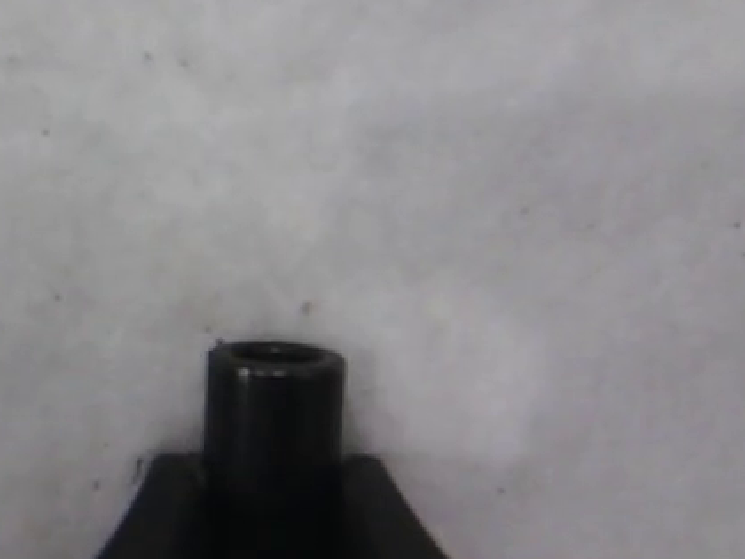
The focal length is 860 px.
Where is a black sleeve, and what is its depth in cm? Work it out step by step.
Pixel: (275, 412)
Opposite edges: (208, 485), (337, 490)
Span in the image = sqrt((337 - 208)^2 + (490 - 485)^2) = 129 px
True span ≈ 1.7 cm
Depth = focal length * true span / span in the image = 860 * 1.7 / 129 = 11.3 cm
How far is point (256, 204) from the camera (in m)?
0.109
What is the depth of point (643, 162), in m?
0.110
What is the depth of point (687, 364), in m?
0.115
